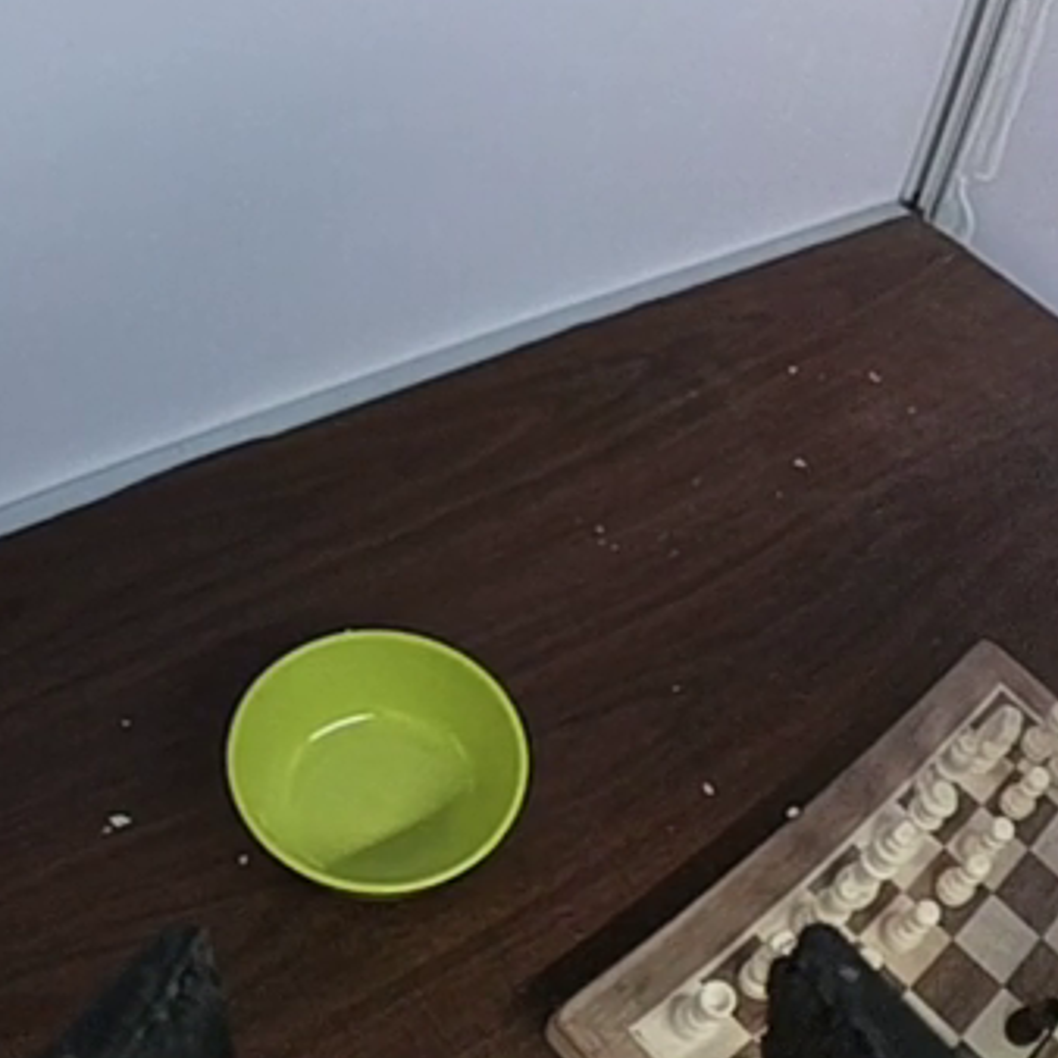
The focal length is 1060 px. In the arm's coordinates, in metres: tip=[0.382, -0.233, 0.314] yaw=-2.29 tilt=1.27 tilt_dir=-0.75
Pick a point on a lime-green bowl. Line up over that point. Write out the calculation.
Lime-green bowl: at (380, 749)
Where the gripper would land: below the image
Offset right in the image ≈ -0.023 m
Offset up in the image ≈ 0.195 m
Image right, in the arm's axes = (cos(yaw), sin(yaw)) = (cos(-2.29), sin(-2.29)) = (-0.659, -0.752)
Image up, in the arm's axes = (-sin(yaw), cos(yaw)) = (0.752, -0.659)
Move = offset right * image right + offset up * image up = -0.023 * (-0.659, -0.752) + 0.195 * (0.752, -0.659) = (0.162, -0.111) m
Goal = tip + move = (0.382, -0.233) + (0.162, -0.111) = (0.544, -0.344) m
Distance to move = sqrt(0.162^2 + (-0.111)^2) = 0.196 m
Already lined up (within 0.02 m)? 0.196 >= 0.02, so no
